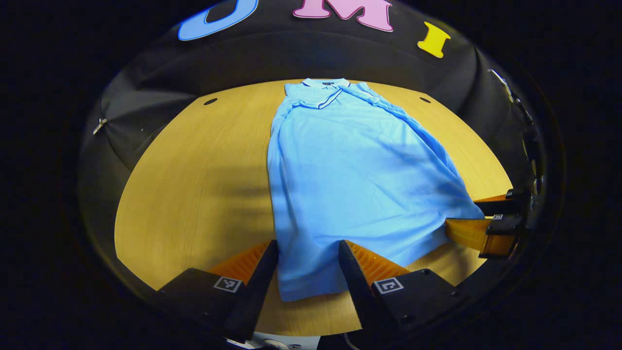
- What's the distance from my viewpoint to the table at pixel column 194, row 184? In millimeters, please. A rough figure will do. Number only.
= 181
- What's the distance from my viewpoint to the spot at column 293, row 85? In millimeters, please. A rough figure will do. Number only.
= 428
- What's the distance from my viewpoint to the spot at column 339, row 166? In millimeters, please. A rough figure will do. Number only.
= 203
